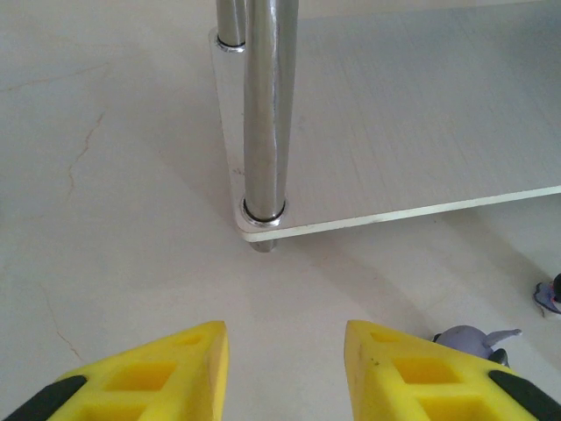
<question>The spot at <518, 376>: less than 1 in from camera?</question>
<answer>no</answer>
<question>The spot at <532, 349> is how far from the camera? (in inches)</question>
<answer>10.2</answer>
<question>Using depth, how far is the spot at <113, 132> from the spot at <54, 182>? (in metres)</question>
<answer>0.069</answer>
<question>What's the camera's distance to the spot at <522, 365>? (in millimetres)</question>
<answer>255</answer>
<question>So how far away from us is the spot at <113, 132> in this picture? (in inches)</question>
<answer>12.7</answer>
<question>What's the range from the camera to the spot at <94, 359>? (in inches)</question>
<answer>9.5</answer>
